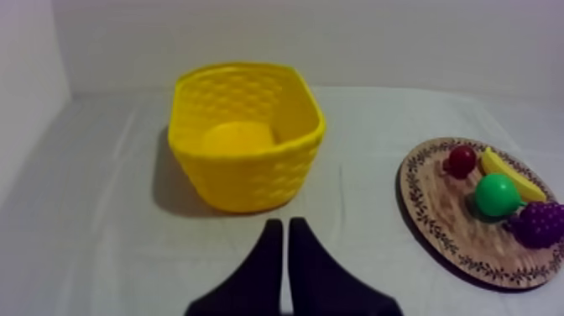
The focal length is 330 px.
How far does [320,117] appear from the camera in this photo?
1.289 feet

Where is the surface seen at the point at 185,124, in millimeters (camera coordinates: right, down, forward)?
(-144, -54, 472)

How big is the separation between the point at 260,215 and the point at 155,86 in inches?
16.78

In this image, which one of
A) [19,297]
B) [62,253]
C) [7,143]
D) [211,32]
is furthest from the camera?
[211,32]

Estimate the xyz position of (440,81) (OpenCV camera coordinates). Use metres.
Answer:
(0.400, -0.199, 0.735)

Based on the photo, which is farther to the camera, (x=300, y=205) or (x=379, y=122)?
(x=379, y=122)

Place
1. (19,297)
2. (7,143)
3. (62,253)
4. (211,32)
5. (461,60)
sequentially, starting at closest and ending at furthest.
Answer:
(19,297), (62,253), (7,143), (211,32), (461,60)

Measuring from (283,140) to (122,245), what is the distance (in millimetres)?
296

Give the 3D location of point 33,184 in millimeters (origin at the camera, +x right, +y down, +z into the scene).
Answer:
(-434, 42, 446)

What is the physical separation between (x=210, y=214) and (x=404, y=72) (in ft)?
1.836

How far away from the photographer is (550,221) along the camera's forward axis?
35.0cm

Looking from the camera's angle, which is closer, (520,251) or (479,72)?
(520,251)

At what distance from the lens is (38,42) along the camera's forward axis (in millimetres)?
496

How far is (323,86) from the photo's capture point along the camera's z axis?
72.2 centimetres

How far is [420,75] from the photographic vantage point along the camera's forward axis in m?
0.722

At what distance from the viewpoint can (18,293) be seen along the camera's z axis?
0.291 metres

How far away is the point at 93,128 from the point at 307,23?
0.488 meters

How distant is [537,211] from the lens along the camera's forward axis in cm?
36.7

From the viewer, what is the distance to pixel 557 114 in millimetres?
729

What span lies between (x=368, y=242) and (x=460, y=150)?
9.32 inches

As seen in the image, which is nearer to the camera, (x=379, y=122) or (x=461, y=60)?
(x=379, y=122)

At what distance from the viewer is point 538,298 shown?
30.7 cm

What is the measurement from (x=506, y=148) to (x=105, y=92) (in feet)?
2.995
